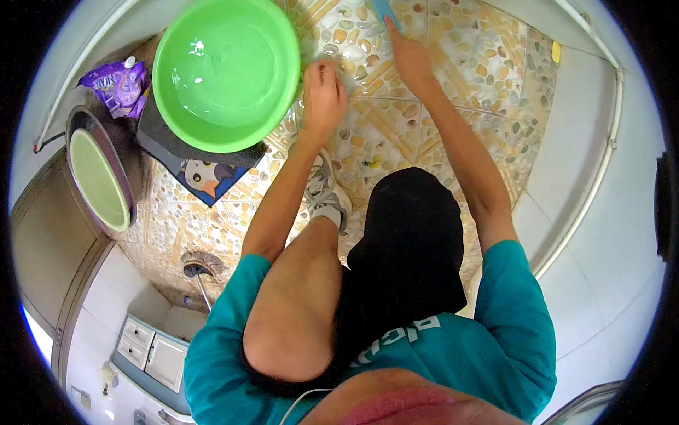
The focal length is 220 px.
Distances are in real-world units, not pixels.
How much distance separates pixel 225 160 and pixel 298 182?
0.325m

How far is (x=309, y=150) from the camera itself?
36.6cm

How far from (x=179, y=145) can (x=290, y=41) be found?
45.5cm

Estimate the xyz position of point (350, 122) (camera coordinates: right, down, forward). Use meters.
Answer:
(0.023, -0.202, 0.484)

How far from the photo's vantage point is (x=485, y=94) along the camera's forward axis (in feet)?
1.297

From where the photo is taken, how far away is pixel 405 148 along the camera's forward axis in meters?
0.525

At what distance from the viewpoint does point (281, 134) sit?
1.667 ft

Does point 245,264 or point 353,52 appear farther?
point 353,52

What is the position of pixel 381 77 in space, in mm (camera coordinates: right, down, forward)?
(90, -287, 409)

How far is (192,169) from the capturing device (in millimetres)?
551

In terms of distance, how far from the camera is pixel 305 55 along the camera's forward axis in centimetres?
37.8

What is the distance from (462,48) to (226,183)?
29.06 inches

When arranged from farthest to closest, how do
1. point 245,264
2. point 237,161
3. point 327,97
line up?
1. point 237,161
2. point 327,97
3. point 245,264

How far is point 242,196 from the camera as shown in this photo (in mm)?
637

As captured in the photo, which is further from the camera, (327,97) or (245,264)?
(327,97)

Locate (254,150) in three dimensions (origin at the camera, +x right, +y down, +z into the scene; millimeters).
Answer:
(-230, -154, 538)

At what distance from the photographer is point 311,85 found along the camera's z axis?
0.343m

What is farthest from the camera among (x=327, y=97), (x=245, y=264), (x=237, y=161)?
(x=237, y=161)

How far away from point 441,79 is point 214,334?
0.618m

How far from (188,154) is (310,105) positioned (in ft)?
1.393

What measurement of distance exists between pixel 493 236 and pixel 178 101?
65.6 cm

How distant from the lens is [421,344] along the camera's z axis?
0.626ft
